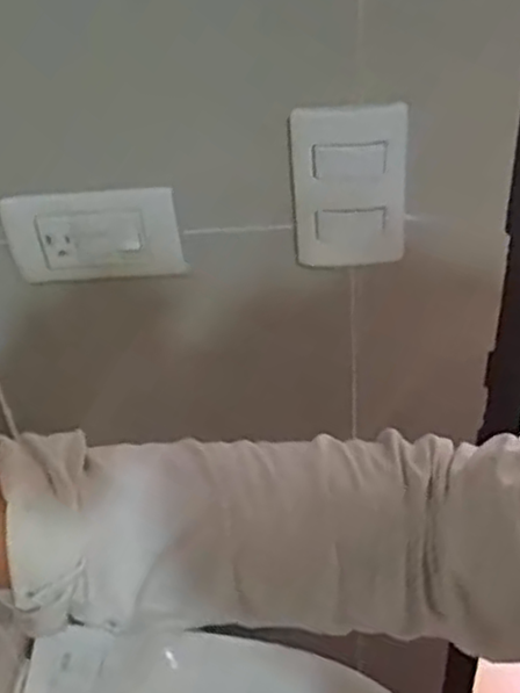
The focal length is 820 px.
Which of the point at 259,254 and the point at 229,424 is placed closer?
the point at 259,254

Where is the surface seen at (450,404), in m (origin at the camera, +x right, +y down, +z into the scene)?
(0.150, 0.045, 0.654)

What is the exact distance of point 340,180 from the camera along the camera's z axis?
0.500m

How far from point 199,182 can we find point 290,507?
0.248m

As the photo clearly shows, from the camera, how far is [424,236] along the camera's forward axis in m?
0.543

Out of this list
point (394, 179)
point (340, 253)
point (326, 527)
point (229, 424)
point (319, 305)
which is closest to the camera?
point (326, 527)

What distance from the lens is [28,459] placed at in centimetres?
31.5

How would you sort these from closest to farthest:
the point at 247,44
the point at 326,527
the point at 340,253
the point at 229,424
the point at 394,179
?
1. the point at 326,527
2. the point at 247,44
3. the point at 394,179
4. the point at 340,253
5. the point at 229,424

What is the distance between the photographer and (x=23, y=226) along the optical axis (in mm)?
535

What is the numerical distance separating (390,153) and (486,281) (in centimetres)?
13.6

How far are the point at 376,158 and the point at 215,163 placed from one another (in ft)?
0.330

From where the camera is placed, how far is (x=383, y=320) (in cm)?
61.4

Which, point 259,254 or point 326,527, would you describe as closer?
point 326,527

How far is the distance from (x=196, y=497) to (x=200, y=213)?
24.8 cm

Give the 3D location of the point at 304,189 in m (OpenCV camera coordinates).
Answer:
(0.028, -0.098, 0.512)

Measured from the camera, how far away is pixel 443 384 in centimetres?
64.4

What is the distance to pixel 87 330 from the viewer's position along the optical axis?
63.4 cm

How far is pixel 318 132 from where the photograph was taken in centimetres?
48.0

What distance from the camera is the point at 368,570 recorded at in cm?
36.6

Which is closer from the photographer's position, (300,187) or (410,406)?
(300,187)

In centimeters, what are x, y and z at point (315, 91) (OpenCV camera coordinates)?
(3.1, -14.5, 46.0)

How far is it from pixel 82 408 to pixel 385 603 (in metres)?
0.385

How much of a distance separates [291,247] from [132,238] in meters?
0.106
